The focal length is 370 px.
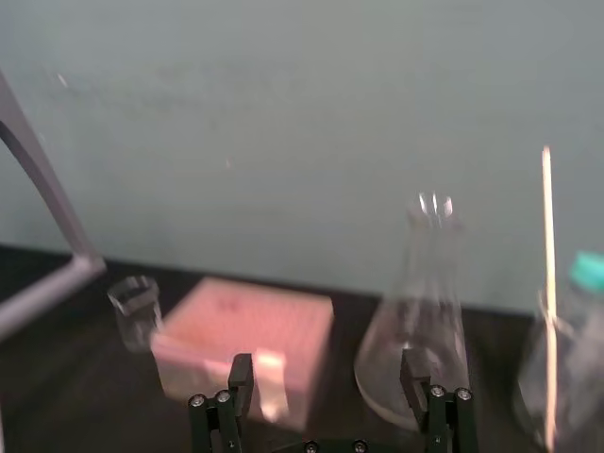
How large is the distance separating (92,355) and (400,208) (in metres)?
0.48

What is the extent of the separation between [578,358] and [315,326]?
6.53 inches

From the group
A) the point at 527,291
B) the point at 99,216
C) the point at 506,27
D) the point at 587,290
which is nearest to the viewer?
the point at 587,290

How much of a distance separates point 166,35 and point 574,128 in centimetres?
63.4

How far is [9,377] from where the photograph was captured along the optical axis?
0.29m

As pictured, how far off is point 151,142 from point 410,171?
18.30 inches

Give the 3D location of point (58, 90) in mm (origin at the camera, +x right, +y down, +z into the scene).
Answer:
(-457, -264, 682)

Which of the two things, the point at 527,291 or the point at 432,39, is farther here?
the point at 527,291

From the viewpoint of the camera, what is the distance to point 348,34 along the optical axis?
0.54 m

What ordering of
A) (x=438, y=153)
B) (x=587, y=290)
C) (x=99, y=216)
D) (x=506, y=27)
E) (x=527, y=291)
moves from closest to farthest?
(x=587, y=290)
(x=506, y=27)
(x=438, y=153)
(x=527, y=291)
(x=99, y=216)

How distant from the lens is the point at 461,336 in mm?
278

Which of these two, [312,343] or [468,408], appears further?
[312,343]

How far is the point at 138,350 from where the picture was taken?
1.052 ft

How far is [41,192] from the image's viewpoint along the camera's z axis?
1.215 ft

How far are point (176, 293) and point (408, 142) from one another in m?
0.41

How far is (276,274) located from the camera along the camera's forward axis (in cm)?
73.9

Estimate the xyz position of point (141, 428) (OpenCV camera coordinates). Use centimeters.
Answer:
(-11.3, 13.5, 25.4)

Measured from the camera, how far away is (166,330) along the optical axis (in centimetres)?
26.5

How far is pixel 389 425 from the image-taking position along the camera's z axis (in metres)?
0.26

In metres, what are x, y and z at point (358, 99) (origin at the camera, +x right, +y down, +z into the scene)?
(0.081, -0.205, 0.571)

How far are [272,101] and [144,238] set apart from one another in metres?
0.40

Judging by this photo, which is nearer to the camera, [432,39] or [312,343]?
[312,343]

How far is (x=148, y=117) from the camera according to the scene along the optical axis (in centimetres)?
66.2
